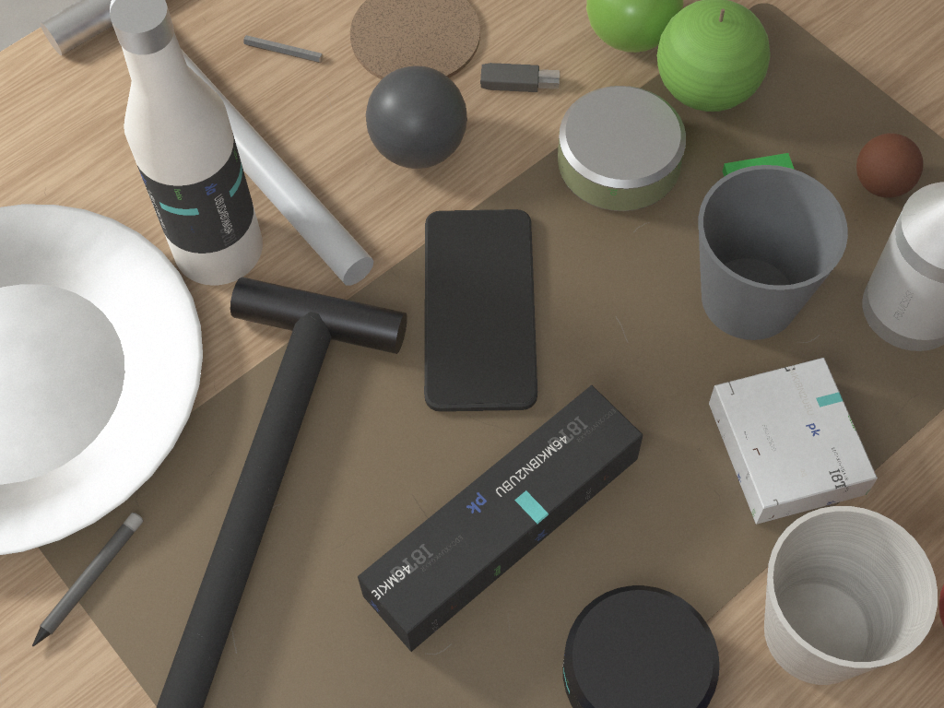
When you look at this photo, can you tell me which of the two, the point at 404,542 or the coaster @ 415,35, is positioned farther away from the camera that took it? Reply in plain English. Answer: I think the coaster @ 415,35.
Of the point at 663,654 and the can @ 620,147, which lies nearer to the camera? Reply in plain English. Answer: The point at 663,654 is in front.
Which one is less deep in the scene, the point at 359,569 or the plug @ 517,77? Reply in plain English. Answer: Should be the point at 359,569.
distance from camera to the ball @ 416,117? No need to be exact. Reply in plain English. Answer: Maybe 35 in.
